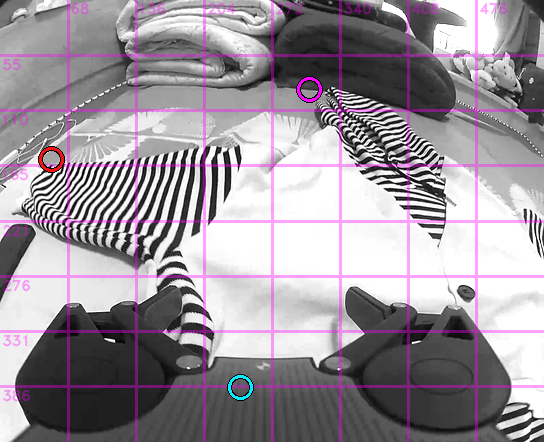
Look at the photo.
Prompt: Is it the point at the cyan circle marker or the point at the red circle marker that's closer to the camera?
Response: the point at the cyan circle marker

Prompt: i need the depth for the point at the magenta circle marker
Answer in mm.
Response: about 656 millimeters

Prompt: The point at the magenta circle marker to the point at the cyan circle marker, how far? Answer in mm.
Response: about 762 millimeters

